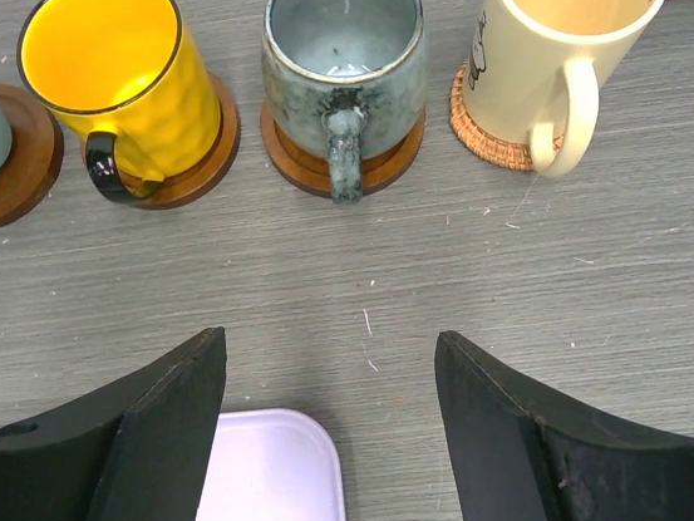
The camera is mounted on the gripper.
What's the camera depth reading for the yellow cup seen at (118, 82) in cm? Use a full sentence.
The yellow cup seen at (118, 82) appears at a camera distance of 33 cm.
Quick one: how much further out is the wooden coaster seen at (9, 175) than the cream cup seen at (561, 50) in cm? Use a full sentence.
The additional distance from the camera to the wooden coaster seen at (9, 175), beyond the cream cup seen at (561, 50), is 9 cm.
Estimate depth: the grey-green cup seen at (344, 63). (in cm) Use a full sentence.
The distance from the camera to the grey-green cup seen at (344, 63) comes out to 33 cm.
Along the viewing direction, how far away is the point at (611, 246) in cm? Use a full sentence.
Looking through the camera, the point at (611, 246) is about 31 cm away.
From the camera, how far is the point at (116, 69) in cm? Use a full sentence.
The point at (116, 69) appears at a camera distance of 32 cm.
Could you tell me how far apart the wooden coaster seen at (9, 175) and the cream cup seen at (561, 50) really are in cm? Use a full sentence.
The actual distance between the wooden coaster seen at (9, 175) and the cream cup seen at (561, 50) is close to 35 cm.
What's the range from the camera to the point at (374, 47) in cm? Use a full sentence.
The point at (374, 47) has a depth from the camera of 31 cm.
